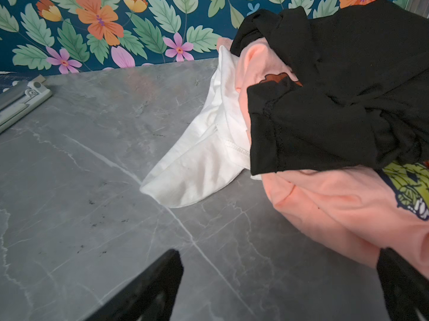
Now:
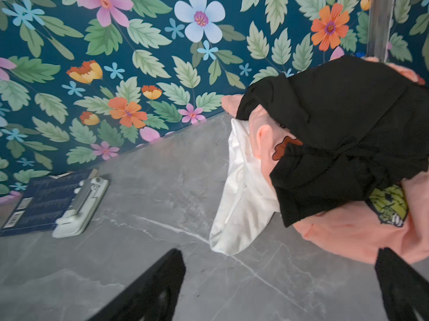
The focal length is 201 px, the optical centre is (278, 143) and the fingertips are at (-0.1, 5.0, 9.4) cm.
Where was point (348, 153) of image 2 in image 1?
[367, 104]
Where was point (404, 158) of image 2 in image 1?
out of view
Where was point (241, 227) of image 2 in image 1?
[192, 173]
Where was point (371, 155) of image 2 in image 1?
[401, 109]
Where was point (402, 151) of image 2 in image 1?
out of view
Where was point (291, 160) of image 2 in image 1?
[284, 89]
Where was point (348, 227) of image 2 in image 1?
[348, 201]
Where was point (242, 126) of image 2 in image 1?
[232, 59]
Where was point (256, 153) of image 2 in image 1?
[239, 84]
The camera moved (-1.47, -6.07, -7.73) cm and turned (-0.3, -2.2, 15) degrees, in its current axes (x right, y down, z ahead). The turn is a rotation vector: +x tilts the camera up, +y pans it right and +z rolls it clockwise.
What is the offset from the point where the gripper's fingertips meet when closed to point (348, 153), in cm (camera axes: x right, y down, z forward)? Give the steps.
In image 1: (367, 104)
Lens distortion: small
Corrected for the turn = (367, 104) rotated by (0.3, 2.2, -15) degrees = (363, 79)
Disparity in y = 79 - 153 = -74 px
Pixels from centre = 79 - 143 = -64 px
Depth = (focal length × move down - pixels from centre × move ahead) / disparity = (201 × (-6.07) - (-64) × (-7.73)) / (-74) = (-1220.07 - 494.72) / (-74) = -1714.79 / (-74) = 23.2 cm
Right of the camera = (x - centre x) × depth / focal length = (348 - 278) × 23.2 / 201 = 8.1 cm
Down from the camera = (y - centre y) × depth / focal length = (153 - 143) × 23.2 / 201 = 1.2 cm
From the fingertips = (right, down, depth) - fingertips = (8.1, 1.2, 23.2) - (-0.1, 5.0, 9.4) = (8.2, -3.8, 13.8) cm
Between the fingers? no
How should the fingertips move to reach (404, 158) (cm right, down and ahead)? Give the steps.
In image 1: out of view, so can't triangulate
Depth ≈ 22.2 cm
Right of the camera ≈ 13.9 cm
Down from the camera ≈ 1.5 cm
From the fingertips = (right, down, depth) - fingertips = (13.9, 1.5, 22.2) - (-0.1, 5.0, 9.4) = (14.0, -3.5, 12.8) cm
Between the fingers? no
